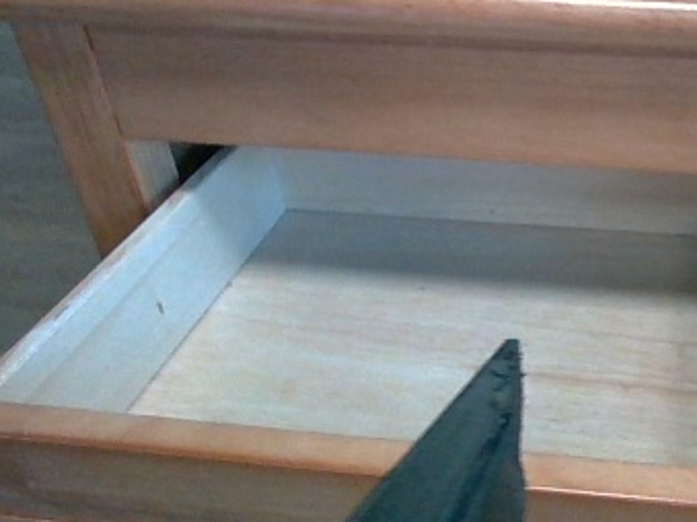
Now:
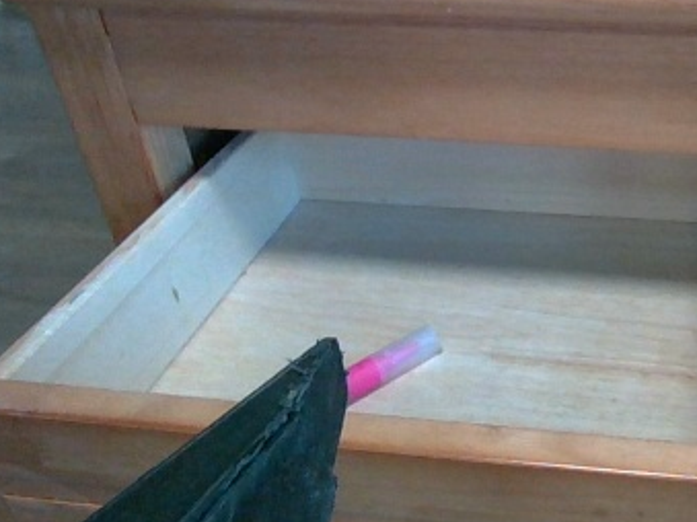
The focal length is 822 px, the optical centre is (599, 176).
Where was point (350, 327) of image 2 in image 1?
[334, 339]
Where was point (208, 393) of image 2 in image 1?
[193, 407]
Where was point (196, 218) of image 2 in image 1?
[181, 232]
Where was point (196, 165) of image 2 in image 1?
[181, 178]
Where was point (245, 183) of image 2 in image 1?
[230, 196]
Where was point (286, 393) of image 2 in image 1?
on the gripper
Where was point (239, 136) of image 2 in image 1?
[224, 150]
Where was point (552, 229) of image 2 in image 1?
[535, 240]
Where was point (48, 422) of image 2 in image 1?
[33, 444]
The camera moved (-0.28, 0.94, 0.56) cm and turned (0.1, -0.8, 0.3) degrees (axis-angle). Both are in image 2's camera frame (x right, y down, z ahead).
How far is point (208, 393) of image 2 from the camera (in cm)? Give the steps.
Match in image 1: (193, 407)
Lens distortion: small
With the camera's turn undone = (193, 407) rotated by (-0.1, 0.8, -0.3) degrees = (208, 409)
Shift in y = 409 − 393 = 16 px
Pixels from centre = 409 − 176 = 233 px
Depth = (focal length × move down − pixels from centre × move ahead) ÷ shift = (822 × 0.94 − 233 × 0.56) ÷ 16 = (772.68 − 130.48) ÷ 16 = 642.2 ÷ 16 = 40.1 cm
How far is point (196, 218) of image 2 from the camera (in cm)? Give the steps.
Match in image 1: (181, 232)
Lens distortion: small
With the camera's turn undone = (181, 232) rotated by (-0.1, 0.8, -0.3) degrees = (196, 235)
Shift in y = 235 − 218 = 17 px
Pixels from centre = 235 − 176 = 59 px
Depth = (focal length × move down − pixels from centre × move ahead) ÷ shift = (822 × 0.94 − 59 × 0.56) ÷ 17 = (772.68 − 33.04) ÷ 17 = 739.64 ÷ 17 = 43.5 cm
